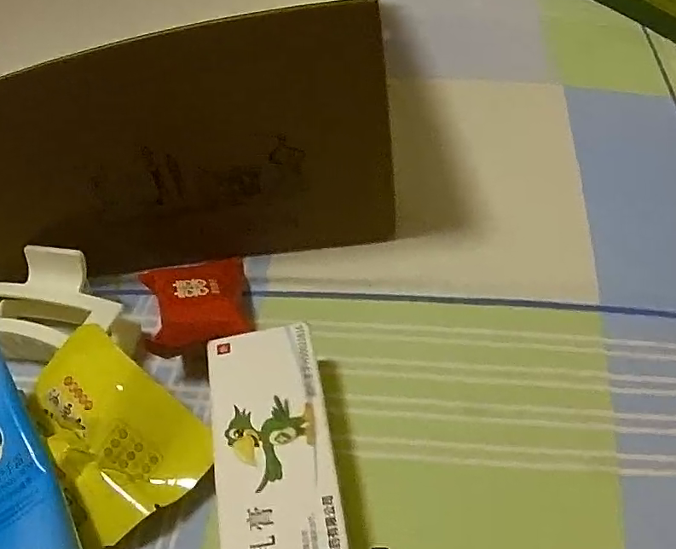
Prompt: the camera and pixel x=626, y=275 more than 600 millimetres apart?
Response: no

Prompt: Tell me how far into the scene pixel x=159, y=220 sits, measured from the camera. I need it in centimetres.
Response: ~27.6 centimetres

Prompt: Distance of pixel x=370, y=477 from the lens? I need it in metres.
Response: ~0.222 metres

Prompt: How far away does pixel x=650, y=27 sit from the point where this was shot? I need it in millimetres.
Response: ~429 millimetres

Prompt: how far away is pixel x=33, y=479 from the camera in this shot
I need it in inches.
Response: ~7.7 inches

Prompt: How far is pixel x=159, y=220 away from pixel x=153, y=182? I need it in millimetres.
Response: ~23 millimetres

